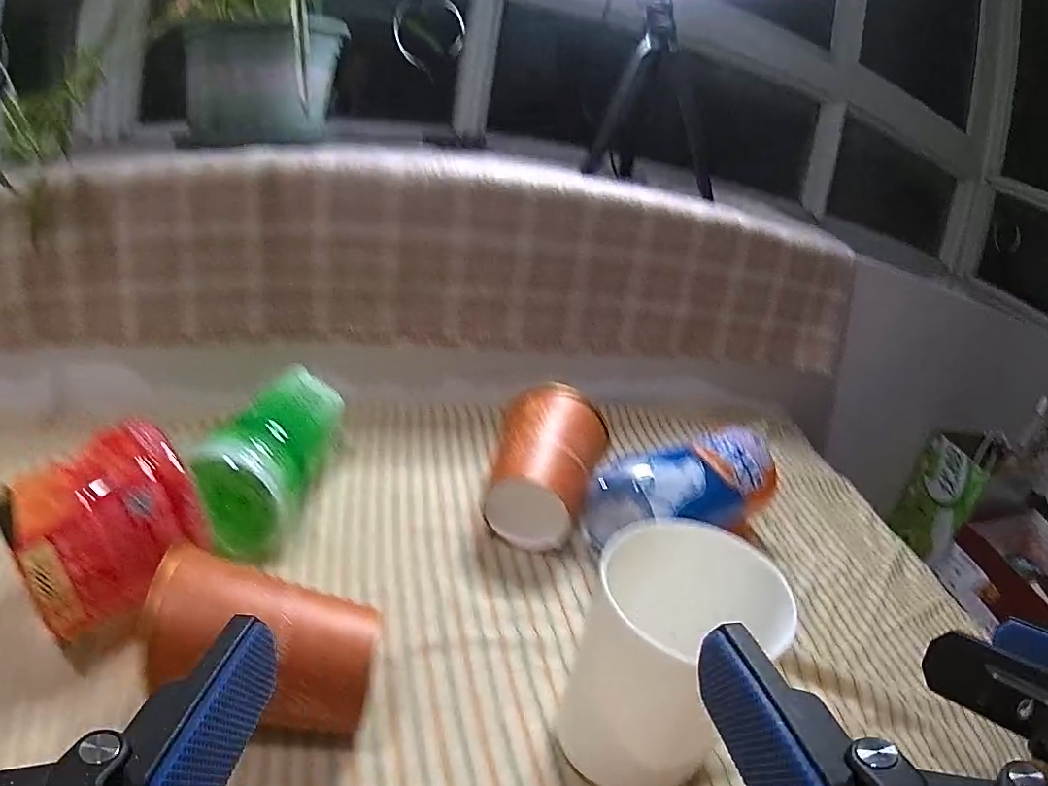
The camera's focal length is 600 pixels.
Input: Is it correct to say that the orange cup near column 552, row 445 sits farther from the camera than the white cup near column 632, row 726?
Output: yes
Input: Suppose one were moved onto the camera's line of sight to the other, both keeping their distances. Which of the green bottle near column 254, row 467 or the white cup near column 632, row 726 would do the blocking?
Output: the white cup
Input: Suppose the green bottle near column 254, row 467 stays put and the white cup near column 632, row 726 is blown away from it. Would the white cup near column 632, row 726 drift to the right in the photo?
Output: yes
Input: If the green bottle near column 254, row 467 is towed to the right on screen, is it being pulled toward the orange cup near column 552, row 445?
Output: yes
